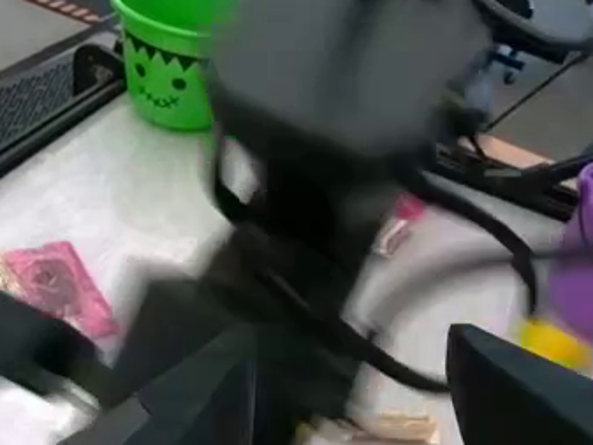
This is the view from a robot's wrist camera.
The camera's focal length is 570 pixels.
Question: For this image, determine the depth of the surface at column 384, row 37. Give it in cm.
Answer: Approximately 14.0 centimeters.

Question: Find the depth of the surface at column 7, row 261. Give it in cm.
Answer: Approximately 45.6 centimeters.

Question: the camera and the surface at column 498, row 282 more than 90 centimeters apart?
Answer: No.

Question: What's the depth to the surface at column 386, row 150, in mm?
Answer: Approximately 133 millimeters.

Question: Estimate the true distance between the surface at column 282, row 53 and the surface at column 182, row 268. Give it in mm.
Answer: Approximately 343 millimeters.

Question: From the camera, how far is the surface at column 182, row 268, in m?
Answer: Approximately 0.458 meters.

